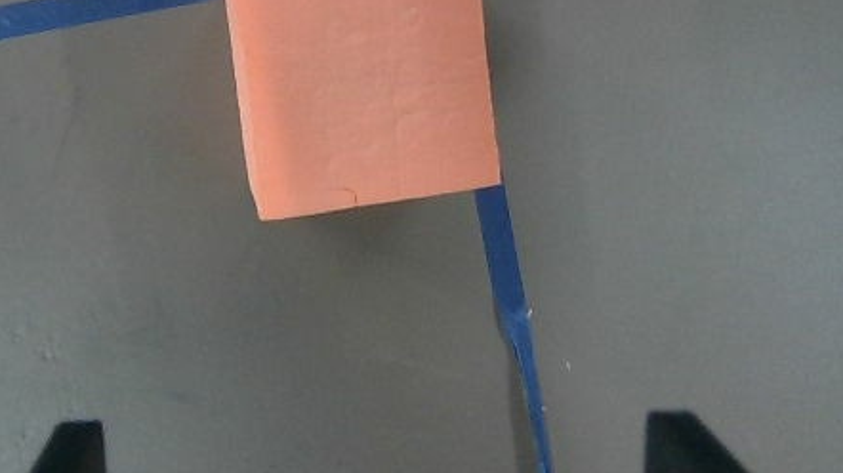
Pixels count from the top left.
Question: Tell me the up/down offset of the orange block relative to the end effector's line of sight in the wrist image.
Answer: Around 7 cm up, I think.

